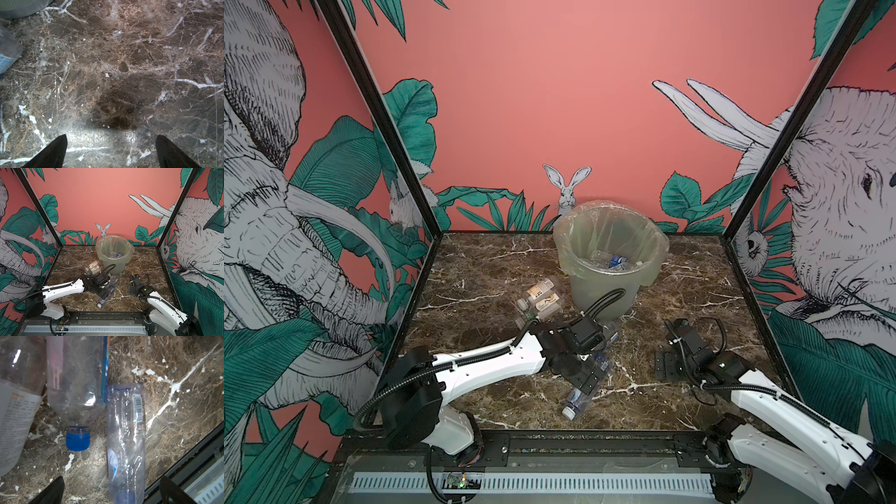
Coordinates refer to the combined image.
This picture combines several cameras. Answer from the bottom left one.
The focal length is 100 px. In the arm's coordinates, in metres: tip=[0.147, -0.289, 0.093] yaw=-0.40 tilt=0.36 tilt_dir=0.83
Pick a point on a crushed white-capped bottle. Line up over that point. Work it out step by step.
Crushed white-capped bottle: pixel (125, 445)
Going straight down, the gripper lands at: (104, 448)
Offset right in the picture ~ 0.023 m
Offset up in the picture ~ 0.022 m
Picture right, in the arm's axes = (cos(yaw), sin(yaw)) = (cos(-0.40), sin(-0.40)) = (0.921, -0.389)
Picture up, in the arm's axes = (-sin(yaw), cos(yaw)) = (0.389, 0.921)
Move = offset right * picture right + offset up * picture up = 0.023 * (0.921, -0.389) + 0.022 * (0.389, 0.921) = (0.030, 0.011) m
Goal = tip + move = (0.147, -0.289) + (0.030, 0.011) = (0.177, -0.278) m
Length of the move = sqrt(0.030**2 + 0.011**2) = 0.032 m
Lined up to begin with (within 0.02 m)? 0.032 >= 0.02, so no
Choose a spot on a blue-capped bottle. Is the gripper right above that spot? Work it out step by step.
Blue-capped bottle: pixel (77, 398)
Going straight down, the gripper lands at: (104, 448)
Offset right in the picture ~ -0.030 m
Offset up in the picture ~ 0.072 m
Picture right, in the arm's axes = (cos(yaw), sin(yaw)) = (cos(-0.40), sin(-0.40)) = (0.921, -0.389)
Picture up, in the arm's axes = (-sin(yaw), cos(yaw)) = (0.389, 0.921)
Move = offset right * picture right + offset up * picture up = -0.030 * (0.921, -0.389) + 0.072 * (0.389, 0.921) = (0.000, 0.078) m
Goal = tip + move = (0.147, -0.289) + (0.000, 0.078) = (0.147, -0.211) m
Length of the move = sqrt(0.000**2 + 0.078**2) = 0.078 m
Lined up (within 0.02 m)? 0.078 >= 0.02, so no
